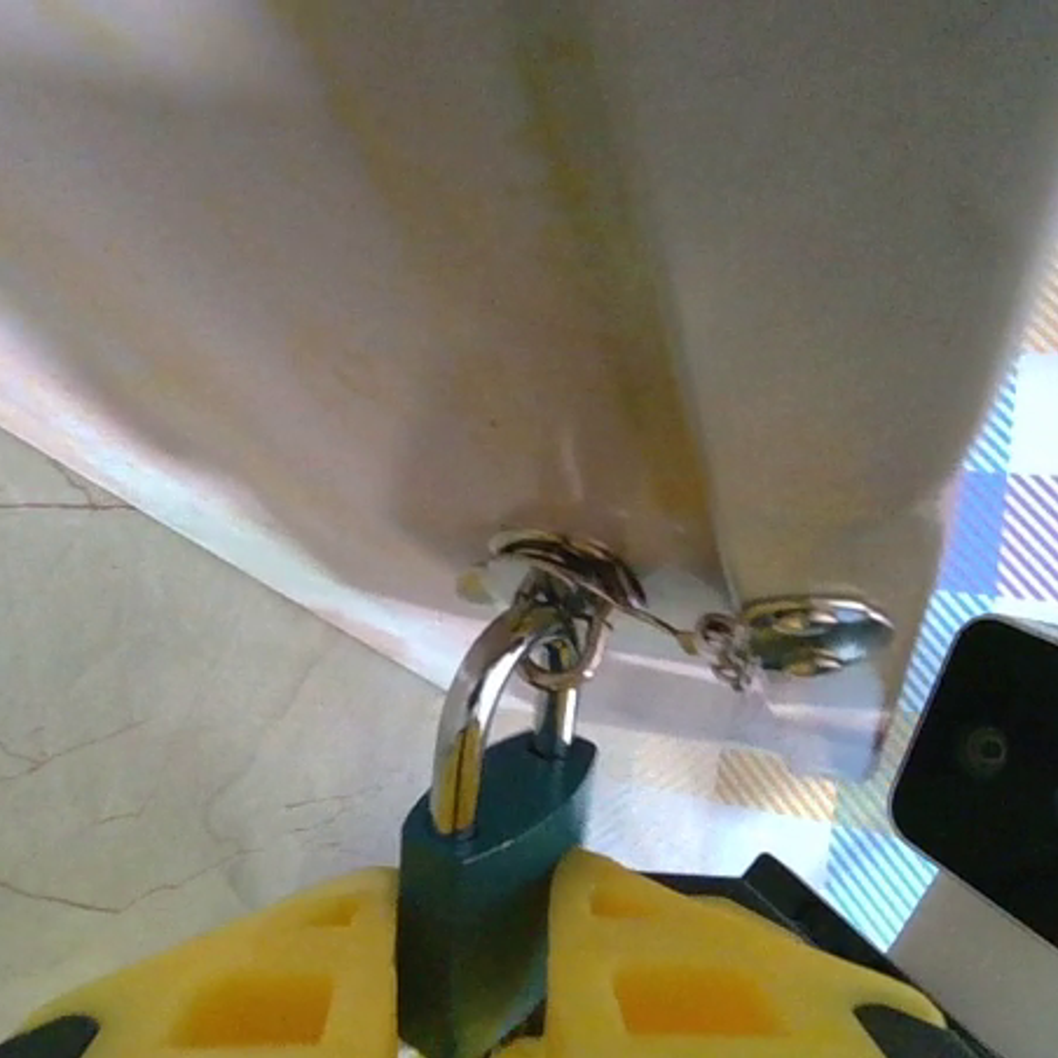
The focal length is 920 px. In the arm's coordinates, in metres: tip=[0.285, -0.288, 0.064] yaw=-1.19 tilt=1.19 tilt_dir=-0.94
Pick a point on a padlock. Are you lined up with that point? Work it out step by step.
Padlock: at (485, 836)
Where the gripper would land if lowered straight down: (108, 827)
Gap right in the image ≈ -0.007 m, ignoring height (the point only appears right of the landing spot because of the viewpoint)
Gap up in the image ≈ 0.012 m
Image right, in the arm's axes = (cos(yaw), sin(yaw)) = (cos(-1.19), sin(-1.19)) = (0.372, -0.928)
Image up, in the arm's axes = (-sin(yaw), cos(yaw)) = (0.928, 0.372)
Move = gap right * image right + gap up * image up = -0.007 * (0.372, -0.928) + 0.012 * (0.928, 0.372) = (0.009, 0.011) m
Target = tip + move = (0.285, -0.288) + (0.009, 0.011) = (0.294, -0.277) m
Distance to move = sqrt(0.009^2 + 0.011^2) = 0.014 m
Lined up (within 0.02 m)? 0.014 < 0.02, so yes
